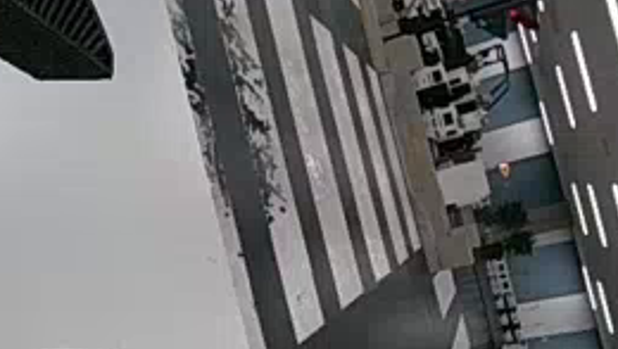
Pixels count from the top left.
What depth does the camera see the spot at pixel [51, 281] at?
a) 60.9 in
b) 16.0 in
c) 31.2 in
b) 16.0 in
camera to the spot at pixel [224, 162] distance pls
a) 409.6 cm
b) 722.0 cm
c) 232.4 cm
c) 232.4 cm
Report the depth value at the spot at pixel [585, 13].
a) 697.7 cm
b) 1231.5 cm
a) 697.7 cm
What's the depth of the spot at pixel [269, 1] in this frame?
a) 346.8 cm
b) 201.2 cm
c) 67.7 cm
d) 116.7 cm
a) 346.8 cm
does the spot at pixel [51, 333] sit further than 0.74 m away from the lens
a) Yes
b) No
b) No
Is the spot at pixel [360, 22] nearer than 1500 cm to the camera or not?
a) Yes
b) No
a) Yes
